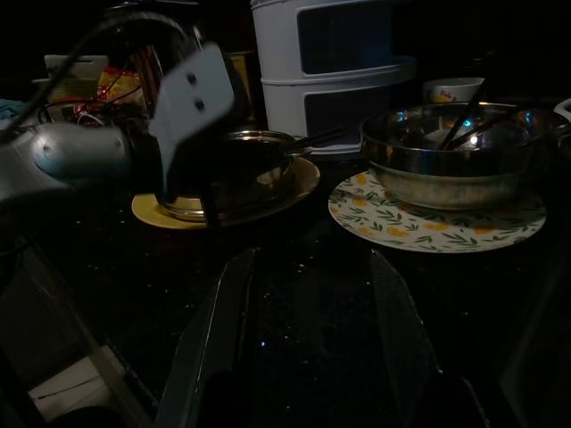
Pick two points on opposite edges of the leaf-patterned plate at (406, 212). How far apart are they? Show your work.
True size ≈ 17.8 cm
Endpoints: (328, 200), (536, 232)
Apparent size = sqrt((536 - 328)^2 + (232 - 200)^2) = 210 px
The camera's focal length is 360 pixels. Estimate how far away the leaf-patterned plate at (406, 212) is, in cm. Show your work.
Depth = focal length * true size / apparent size = 360 * 17.8 / 210 = 30.5 cm
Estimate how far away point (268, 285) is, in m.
0.267
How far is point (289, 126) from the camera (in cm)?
52.1
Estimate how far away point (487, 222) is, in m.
0.299
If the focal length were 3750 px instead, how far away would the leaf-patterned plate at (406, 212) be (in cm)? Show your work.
Depth = focal length * true size / apparent size = 3750 * 17.8 / 210 = 317.9 cm
